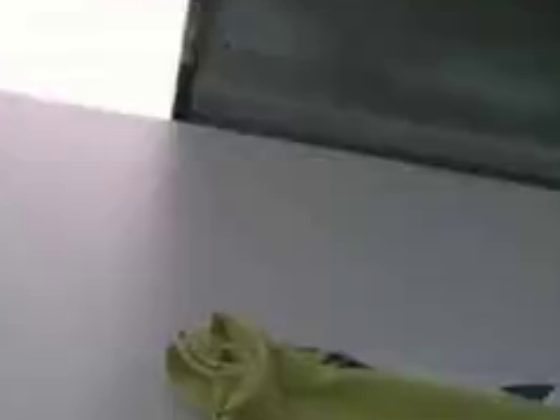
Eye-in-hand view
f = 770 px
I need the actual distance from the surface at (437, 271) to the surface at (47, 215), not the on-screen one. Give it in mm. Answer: 208 mm.
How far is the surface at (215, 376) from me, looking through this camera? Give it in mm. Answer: 249 mm.
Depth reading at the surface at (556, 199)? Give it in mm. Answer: 646 mm.
